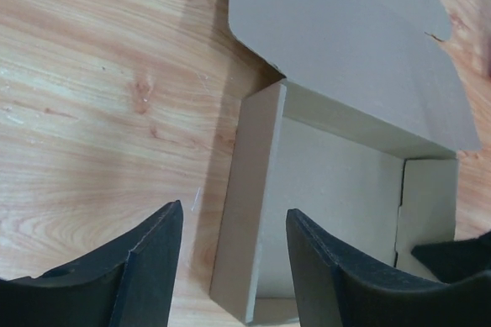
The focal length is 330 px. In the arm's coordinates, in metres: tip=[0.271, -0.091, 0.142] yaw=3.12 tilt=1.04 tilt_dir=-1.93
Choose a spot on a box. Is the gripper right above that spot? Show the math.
Box: pixel (350, 142)
Going straight down, the gripper lands at: (154, 203)
Offset right in the image ≈ 0.222 m
Offset up in the image ≈ 0.072 m
Image right, in the arm's axes = (cos(yaw), sin(yaw)) = (cos(3.12), sin(3.12)) = (-1.000, 0.022)
Image up, in the arm's axes = (-sin(yaw), cos(yaw)) = (-0.022, -1.000)
Move = offset right × image right + offset up × image up = 0.222 × (-1.000, 0.022) + 0.072 × (-0.022, -1.000) = (-0.224, -0.067) m
New position = tip + move = (0.271, -0.091) + (-0.224, -0.067) = (0.047, -0.158) m
Distance to move = √((-0.224)² + (-0.067)²) = 0.234 m
Lined up (within 0.02 m)? 0.234 ≥ 0.02, so no
